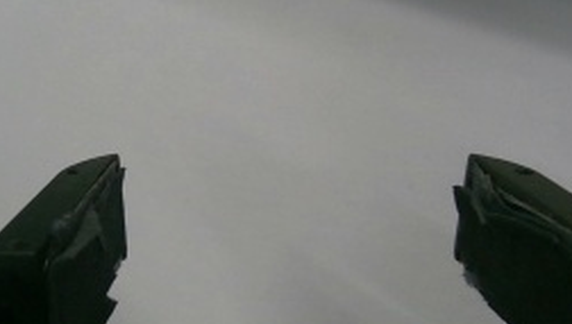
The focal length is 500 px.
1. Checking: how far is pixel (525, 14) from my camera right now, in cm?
It's 20.7 cm away.
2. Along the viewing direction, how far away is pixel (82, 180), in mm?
Roughly 88 mm.
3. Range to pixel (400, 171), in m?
About 0.186 m.
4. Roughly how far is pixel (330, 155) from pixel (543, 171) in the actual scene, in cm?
About 7.4 cm, straight-line.
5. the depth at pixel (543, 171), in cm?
Estimated at 17.6 cm.
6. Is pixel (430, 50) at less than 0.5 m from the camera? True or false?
True
